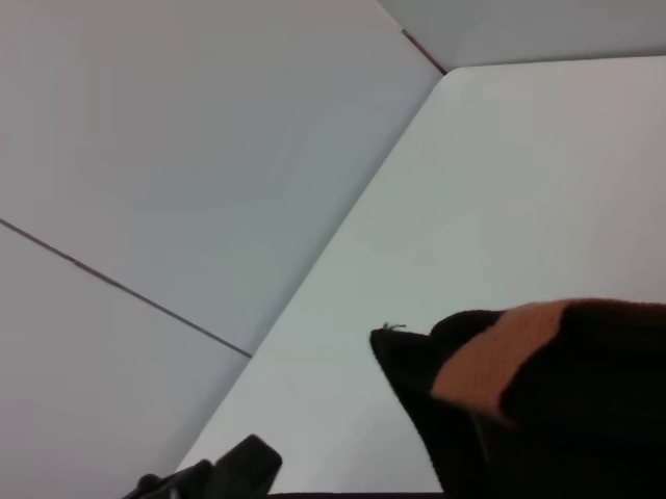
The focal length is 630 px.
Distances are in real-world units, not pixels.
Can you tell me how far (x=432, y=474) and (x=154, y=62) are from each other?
43.8 cm

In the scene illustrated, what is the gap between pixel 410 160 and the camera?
2.223ft

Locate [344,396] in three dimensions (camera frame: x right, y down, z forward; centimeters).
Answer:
(0.4, 12.4, 53.8)

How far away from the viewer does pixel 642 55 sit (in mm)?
503

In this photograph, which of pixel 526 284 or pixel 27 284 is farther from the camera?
pixel 27 284

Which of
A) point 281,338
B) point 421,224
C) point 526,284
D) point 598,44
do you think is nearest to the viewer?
point 526,284

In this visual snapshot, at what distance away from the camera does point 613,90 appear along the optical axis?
1.630 ft

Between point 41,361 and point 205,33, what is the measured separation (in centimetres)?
35.4

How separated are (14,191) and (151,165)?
0.122 m

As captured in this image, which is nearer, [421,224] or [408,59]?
[421,224]

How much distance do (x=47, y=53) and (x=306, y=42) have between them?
0.247 metres

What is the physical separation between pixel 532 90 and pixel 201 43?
0.315m

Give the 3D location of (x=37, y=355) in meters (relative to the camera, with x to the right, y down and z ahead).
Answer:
(-0.291, 0.100, 0.613)

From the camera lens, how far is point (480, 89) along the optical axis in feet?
2.127

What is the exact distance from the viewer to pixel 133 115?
23.61 inches

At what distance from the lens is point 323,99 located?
2.230 ft

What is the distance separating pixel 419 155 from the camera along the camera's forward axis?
0.668 metres

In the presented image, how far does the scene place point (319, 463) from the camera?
51.6 cm

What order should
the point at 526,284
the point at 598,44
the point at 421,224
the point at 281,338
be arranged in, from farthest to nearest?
the point at 281,338, the point at 421,224, the point at 598,44, the point at 526,284

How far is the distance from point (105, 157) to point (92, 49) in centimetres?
9.7

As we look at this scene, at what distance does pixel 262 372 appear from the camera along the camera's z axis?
2.183 ft

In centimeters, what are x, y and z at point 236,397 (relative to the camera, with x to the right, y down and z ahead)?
(-11.0, 15.7, 67.6)

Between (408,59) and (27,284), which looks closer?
(27,284)
